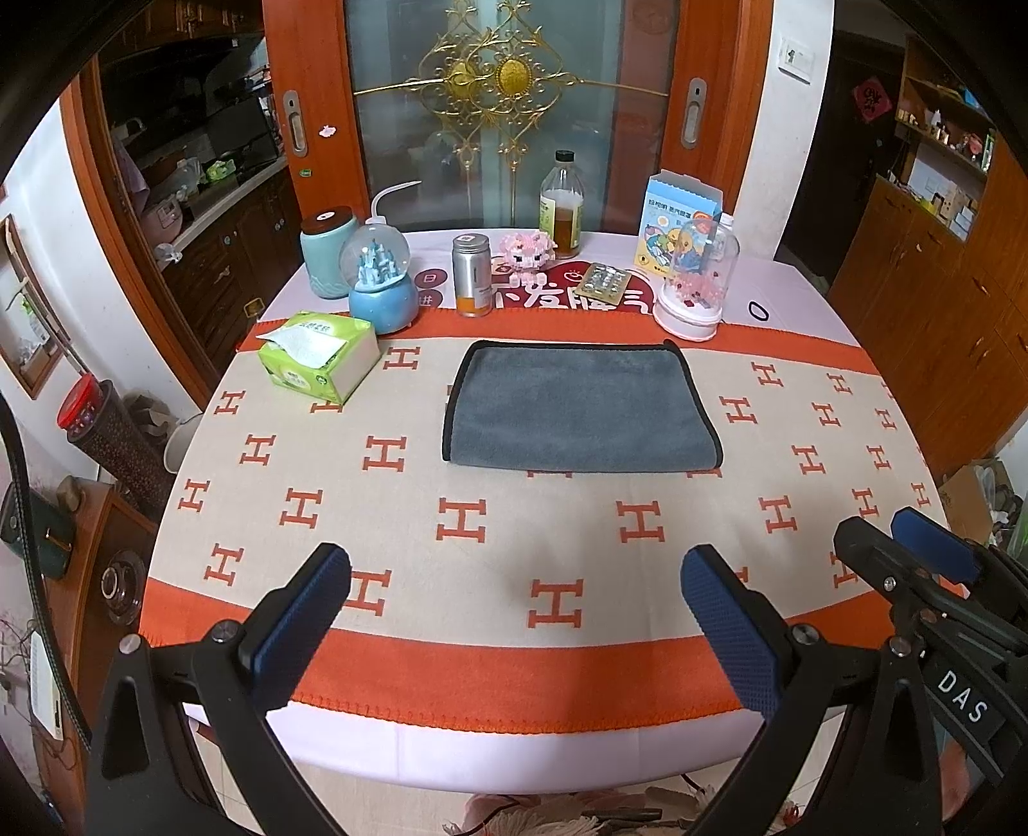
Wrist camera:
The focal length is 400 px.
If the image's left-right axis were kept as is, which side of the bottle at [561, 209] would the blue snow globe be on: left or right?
left
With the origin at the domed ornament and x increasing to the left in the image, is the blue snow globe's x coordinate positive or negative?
positive
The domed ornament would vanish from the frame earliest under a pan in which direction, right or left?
left
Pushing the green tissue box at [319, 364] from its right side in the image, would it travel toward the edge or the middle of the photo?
the edge
